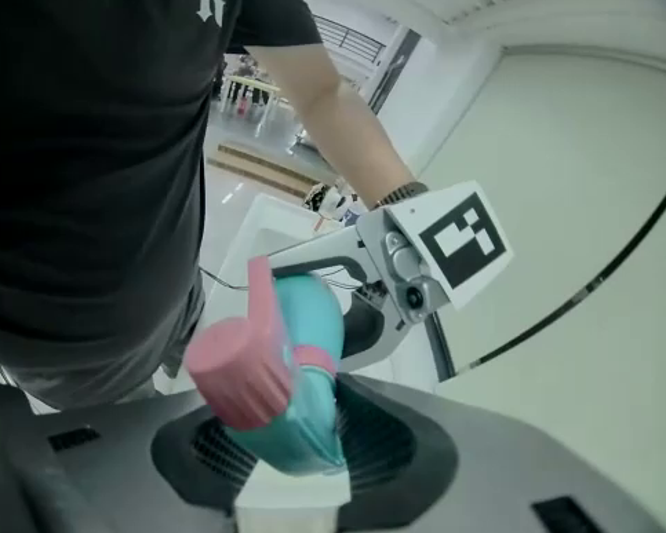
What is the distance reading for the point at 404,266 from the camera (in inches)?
6.05

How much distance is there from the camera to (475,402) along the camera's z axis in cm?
89.3

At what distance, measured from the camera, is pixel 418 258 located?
0.151 m

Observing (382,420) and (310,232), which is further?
(310,232)

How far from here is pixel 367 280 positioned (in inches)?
6.53

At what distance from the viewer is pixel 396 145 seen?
2452mm

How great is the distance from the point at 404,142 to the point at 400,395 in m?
2.790

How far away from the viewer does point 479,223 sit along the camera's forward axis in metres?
0.129

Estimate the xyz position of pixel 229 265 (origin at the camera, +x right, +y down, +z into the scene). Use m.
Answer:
(-0.298, -0.005, 0.555)

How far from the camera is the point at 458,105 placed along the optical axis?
1604 mm

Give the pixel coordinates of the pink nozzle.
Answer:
(239,368)

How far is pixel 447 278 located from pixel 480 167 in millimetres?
1793

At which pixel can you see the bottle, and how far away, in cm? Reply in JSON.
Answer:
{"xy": [309, 309], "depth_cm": 12.9}

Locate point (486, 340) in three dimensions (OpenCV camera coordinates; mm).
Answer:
(864, 402, 1015)

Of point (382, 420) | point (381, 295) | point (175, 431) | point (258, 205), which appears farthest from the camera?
point (258, 205)

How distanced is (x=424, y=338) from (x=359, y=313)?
1.477m

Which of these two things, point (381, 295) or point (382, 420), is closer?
point (382, 420)

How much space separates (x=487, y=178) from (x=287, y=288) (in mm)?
1753

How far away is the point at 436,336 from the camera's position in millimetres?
1390
